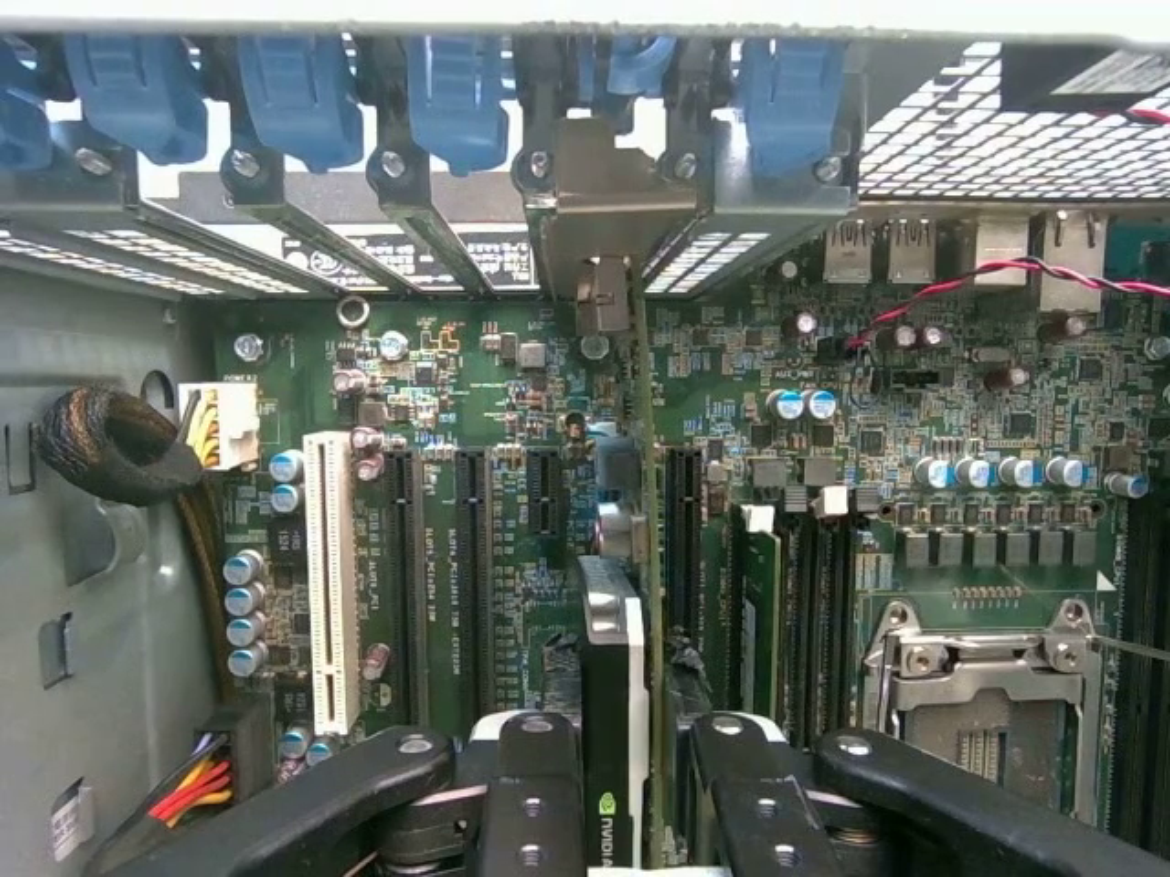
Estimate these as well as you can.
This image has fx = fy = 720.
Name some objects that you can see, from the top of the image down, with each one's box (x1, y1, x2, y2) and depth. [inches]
- blue plastic clip: [64, 35, 207, 164]; 3.4 in
- blue plastic clip: [238, 37, 364, 174]; 3.3 in
- blue plastic clip: [406, 37, 508, 175]; 3.4 in
- blue plastic clip: [578, 37, 676, 104]; 3.6 in
- blue plastic clip: [737, 38, 845, 177]; 3.5 in
- green computer motherboard: [208, 258, 1165, 742]; 7.8 in
- black braided cable: [37, 386, 203, 506]; 6.0 in
- blue silver capacitor: [803, 389, 837, 420]; 8.1 in
- blue silver capacitor: [766, 389, 806, 422]; 8.1 in
- white PCI slot: [303, 431, 360, 734]; 8.0 in
- black expansion slot: [664, 448, 702, 636]; 8.3 in
- black expansion slot: [526, 448, 563, 535]; 8.3 in
- black expansion slot: [455, 449, 495, 731]; 8.3 in
- black expansion slot: [384, 449, 430, 724]; 8.2 in
- blue silver capacitor: [269, 449, 303, 484]; 8.1 in
- blue silver capacitor: [271, 484, 303, 515]; 8.1 in

